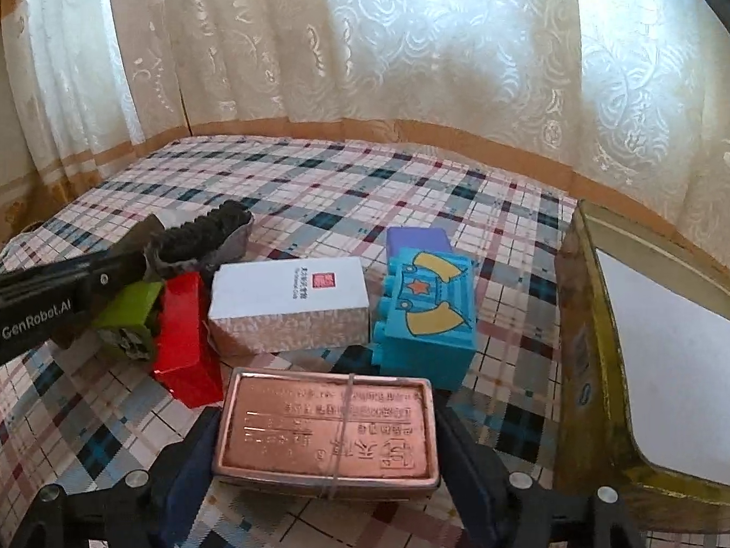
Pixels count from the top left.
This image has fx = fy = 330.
**Does dragging the yellow-walled open box near (588, 340) rightward take it away from the middle of the image?**
yes

**Does reaching the purple block near (417, 238) with the camera take a longer move than reaching the blue toy brick near (425, 318)?**
yes

**To get the blue toy brick near (425, 318) sharp after focusing on the purple block near (417, 238), would the focus have to move farther out?**
no

**Is it wrong to say the green block near (131, 308) isn't to the right of the blue toy brick near (425, 318)?**
no

**Seen from the camera, in which direction would pushing the blue toy brick near (425, 318) sideways never bring it nearer to the red block near (185, 340): left or right?**
right

